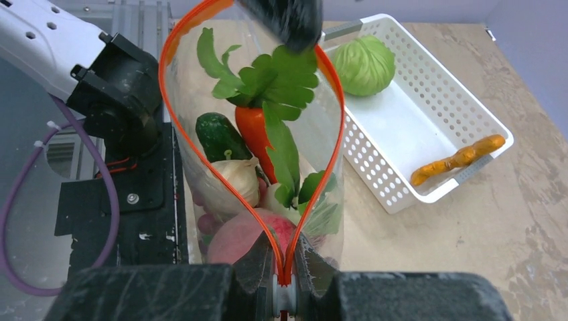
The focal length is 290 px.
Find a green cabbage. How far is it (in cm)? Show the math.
Pixel: (364, 65)
Endpoints: (354, 39), (378, 93)
Apparent span = √((378 - 354)² + (93 - 39)²) = 59 px
Actual span ≈ 9.2 cm
Depth = focal length · actual span / apparent span = 290 · 9.2 / 59 = 45.2 cm
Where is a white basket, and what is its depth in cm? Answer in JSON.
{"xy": [429, 107], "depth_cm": 50.7}
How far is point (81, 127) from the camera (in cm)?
30.0
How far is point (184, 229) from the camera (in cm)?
35.8
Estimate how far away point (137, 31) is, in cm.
49.1
